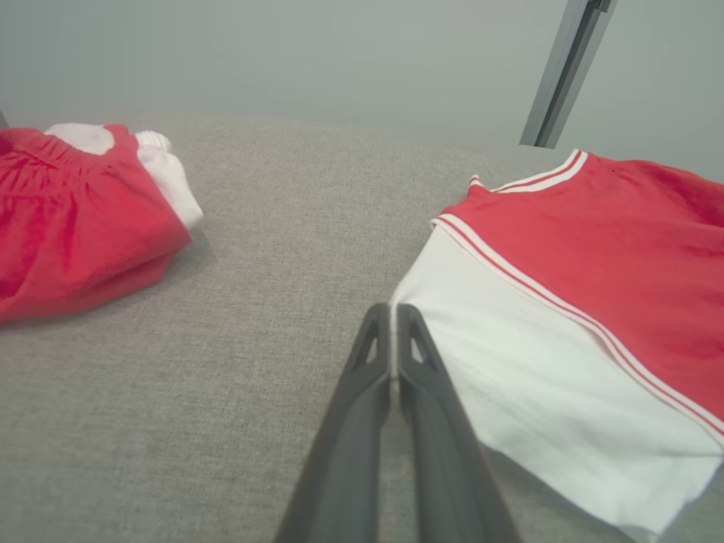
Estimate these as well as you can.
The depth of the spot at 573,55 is 553 millimetres.
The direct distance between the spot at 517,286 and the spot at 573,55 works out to 572 millimetres.
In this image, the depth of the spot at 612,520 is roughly 109 millimetres.
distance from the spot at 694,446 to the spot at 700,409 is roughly 19 millimetres
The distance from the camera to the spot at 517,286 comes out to 178 millimetres.
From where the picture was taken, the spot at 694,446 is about 118 millimetres away.
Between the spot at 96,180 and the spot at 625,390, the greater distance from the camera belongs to the spot at 96,180.
